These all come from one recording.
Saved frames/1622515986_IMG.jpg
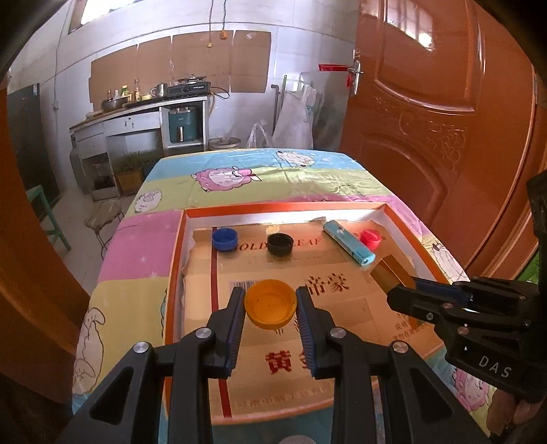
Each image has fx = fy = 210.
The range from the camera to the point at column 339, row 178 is 17.1 inches.
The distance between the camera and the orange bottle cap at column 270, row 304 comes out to 4.6 inches.
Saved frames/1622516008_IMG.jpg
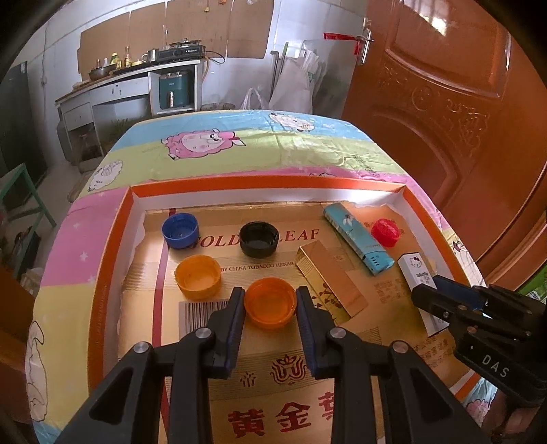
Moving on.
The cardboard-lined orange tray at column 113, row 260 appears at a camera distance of 4.7 inches.
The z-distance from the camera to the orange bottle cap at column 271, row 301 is 4.8 inches.
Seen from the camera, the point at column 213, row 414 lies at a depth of 3.4 inches.
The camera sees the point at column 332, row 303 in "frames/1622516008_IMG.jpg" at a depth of 5.4 inches.
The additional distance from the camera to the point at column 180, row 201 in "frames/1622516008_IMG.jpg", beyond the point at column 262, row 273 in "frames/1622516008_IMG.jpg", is 1.2 inches.
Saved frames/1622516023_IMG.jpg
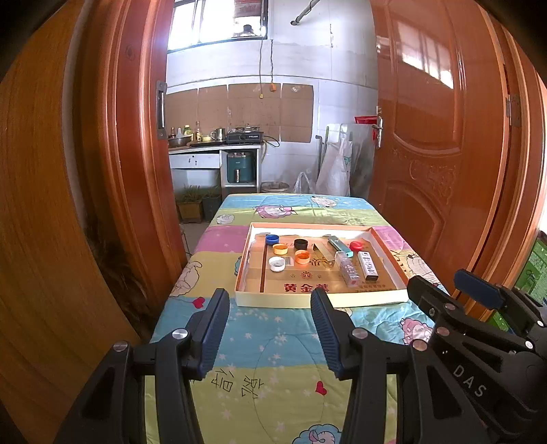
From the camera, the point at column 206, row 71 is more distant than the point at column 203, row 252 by 48.5 inches.
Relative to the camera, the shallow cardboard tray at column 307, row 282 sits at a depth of 14.2 inches.
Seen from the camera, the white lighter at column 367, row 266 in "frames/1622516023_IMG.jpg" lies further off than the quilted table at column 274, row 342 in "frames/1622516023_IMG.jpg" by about 4.6 inches.
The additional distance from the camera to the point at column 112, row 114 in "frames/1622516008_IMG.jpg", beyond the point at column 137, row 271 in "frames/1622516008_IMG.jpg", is 39.9 inches.
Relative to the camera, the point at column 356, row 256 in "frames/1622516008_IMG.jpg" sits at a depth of 6.7 inches.
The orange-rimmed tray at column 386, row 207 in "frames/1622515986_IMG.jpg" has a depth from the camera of 11.7 inches.
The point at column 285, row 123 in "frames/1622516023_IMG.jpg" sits 77.9 inches from the camera.
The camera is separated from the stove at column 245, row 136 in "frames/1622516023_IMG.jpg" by 62.5 inches.
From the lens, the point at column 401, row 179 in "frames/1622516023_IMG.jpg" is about 33.2 inches away.
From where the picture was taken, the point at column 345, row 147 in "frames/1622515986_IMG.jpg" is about 37.3 inches away.
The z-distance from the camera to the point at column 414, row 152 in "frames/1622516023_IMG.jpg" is 27.7 inches.
